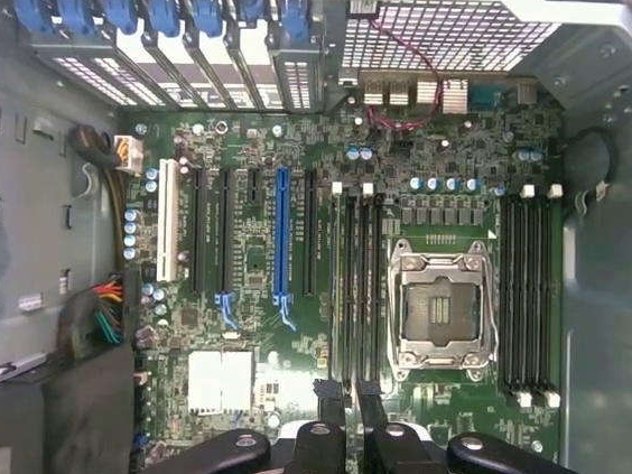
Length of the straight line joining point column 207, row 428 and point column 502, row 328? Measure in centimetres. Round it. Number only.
23
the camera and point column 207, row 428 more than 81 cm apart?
No
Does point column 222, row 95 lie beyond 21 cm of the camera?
Yes
